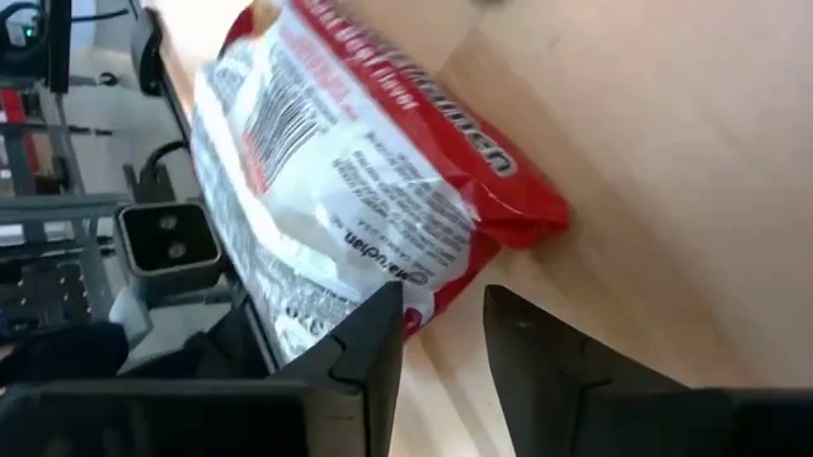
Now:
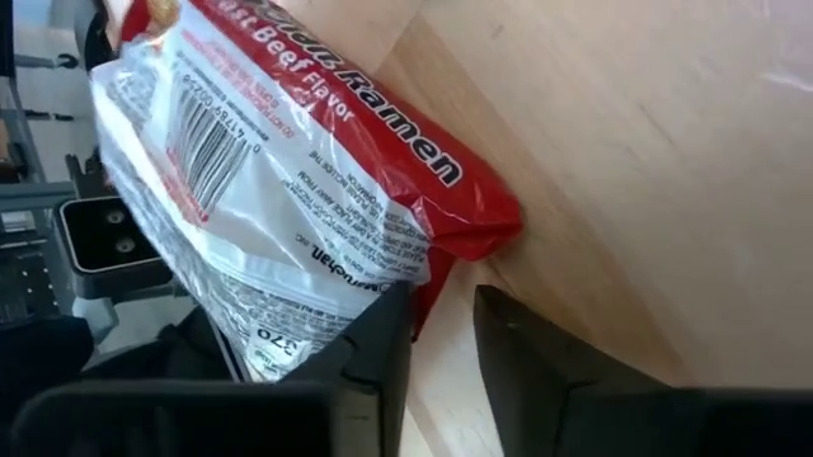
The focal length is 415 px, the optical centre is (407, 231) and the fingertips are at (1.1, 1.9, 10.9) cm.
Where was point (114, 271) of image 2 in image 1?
[166, 273]
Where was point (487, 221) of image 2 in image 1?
[535, 214]
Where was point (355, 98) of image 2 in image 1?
[418, 92]
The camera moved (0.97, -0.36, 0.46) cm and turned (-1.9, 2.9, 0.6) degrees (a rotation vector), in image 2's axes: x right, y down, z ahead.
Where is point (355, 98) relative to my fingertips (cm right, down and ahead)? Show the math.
In image 1: (418, 92)
Lens distortion: small
Without the rotation = (418, 92) rotated by (1.9, -2.9, -0.6) degrees = (395, 77)
Parallax in x = 395 − 355 = 40 px
Pixels from centre = 395 − 407 = -12 px
Depth = (focal length × move right − pixels from centre × move ahead) / parallax = (415 × 0.97 − (-12) × 0.46) / 40 = (402.55 − (-5.52)) / 40 = 408.07 / 40 = 10.2 cm
Right of the camera = (x − centre x) × depth / focal length = (355 − 407) × 10.2 / 415 = -1.3 cm
Down from the camera = (y − centre y) × depth / focal length = (98 − 231) × 10.2 / 415 = -3.3 cm
From the fingertips = (right, down, depth) − fingertips = (-1.3, -3.3, 10.2) − (1.1, 1.9, 10.9) = (-2.4, -5.2, -0.7) cm
Between the fingers? no
